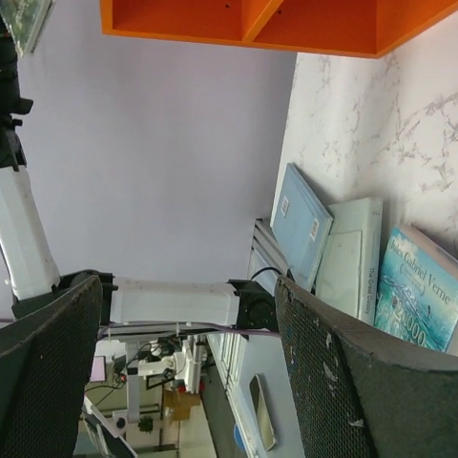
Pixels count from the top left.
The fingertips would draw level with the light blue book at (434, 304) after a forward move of 3.0 inches.
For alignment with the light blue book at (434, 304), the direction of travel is right.
